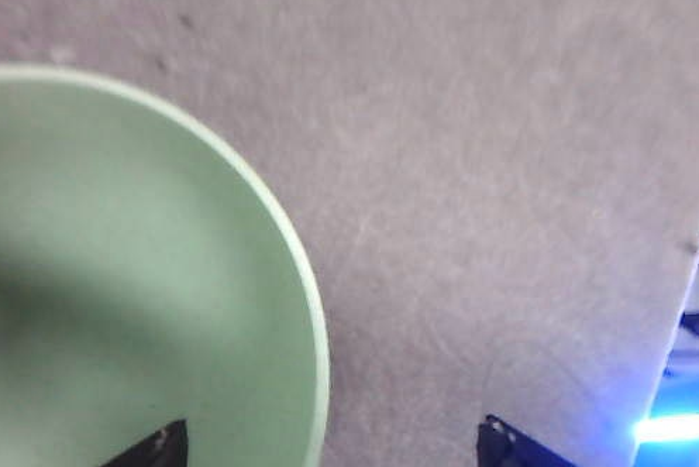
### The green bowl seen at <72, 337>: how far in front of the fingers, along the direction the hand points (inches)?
4.1 in

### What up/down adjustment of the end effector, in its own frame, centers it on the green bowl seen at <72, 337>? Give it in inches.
0.8 in down

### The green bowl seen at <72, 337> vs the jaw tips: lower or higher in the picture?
higher

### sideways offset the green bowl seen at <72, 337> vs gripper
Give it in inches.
3.8 in left

